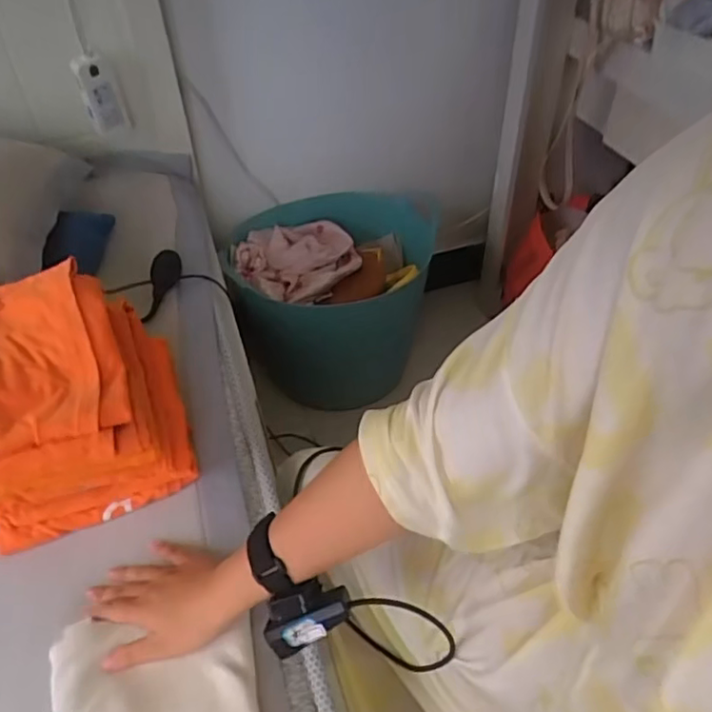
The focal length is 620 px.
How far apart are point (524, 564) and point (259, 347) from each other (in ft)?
2.52

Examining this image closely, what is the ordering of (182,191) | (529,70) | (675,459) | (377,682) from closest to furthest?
(675,459), (377,682), (182,191), (529,70)

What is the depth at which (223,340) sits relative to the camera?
32.55 inches

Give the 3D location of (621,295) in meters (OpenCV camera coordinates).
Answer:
(0.119, -0.027, 0.287)

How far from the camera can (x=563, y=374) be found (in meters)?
0.33

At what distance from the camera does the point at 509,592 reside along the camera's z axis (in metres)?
0.52

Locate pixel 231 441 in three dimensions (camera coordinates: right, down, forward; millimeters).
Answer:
(-144, 99, 710)

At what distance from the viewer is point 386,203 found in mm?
1332

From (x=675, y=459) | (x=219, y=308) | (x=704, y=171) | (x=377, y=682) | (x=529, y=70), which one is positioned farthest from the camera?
(x=529, y=70)

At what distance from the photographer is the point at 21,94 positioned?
93.9 cm

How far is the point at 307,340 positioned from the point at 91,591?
2.327 ft

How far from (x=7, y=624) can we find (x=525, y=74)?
48.23 inches

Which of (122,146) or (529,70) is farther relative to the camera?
(529,70)

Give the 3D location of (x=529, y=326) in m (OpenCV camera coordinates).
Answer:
(0.092, -0.015, 0.339)

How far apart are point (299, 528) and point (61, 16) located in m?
0.74

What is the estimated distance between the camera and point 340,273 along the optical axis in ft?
4.02

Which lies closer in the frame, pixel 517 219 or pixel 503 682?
pixel 503 682

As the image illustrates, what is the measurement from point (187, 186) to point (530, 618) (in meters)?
0.82

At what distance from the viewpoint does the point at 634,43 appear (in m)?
1.04

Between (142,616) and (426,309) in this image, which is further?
(426,309)

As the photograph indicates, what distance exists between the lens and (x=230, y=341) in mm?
836

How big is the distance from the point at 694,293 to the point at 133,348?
566 mm

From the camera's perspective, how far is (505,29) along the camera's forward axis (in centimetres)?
131.3
